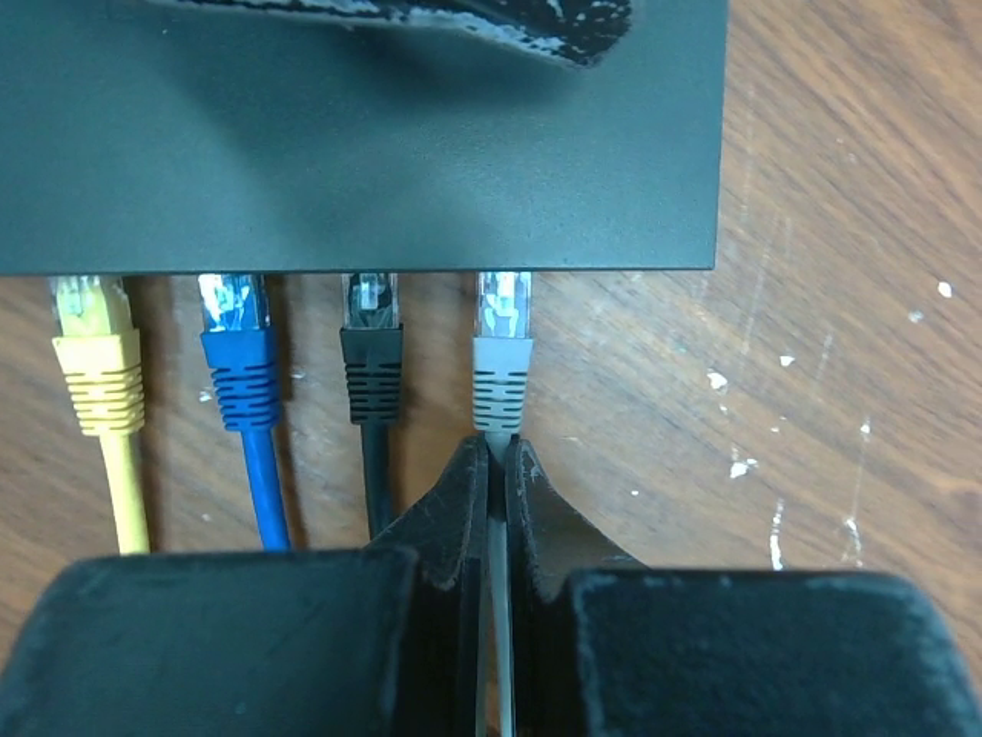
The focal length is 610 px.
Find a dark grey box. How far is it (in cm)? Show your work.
Location: (175, 138)
Opposite edges: (363, 31), (363, 269)
Size in pixels = 269 - 31 = 238 px
True size ≈ 4.3 cm
Distance from the camera = focal length * true size / size in pixels = 610 * 4.3 / 238 = 11.0 cm
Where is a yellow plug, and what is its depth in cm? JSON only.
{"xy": [97, 346], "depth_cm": 12.2}
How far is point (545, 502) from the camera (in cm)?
10.0
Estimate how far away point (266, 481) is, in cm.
13.7
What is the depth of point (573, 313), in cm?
14.9
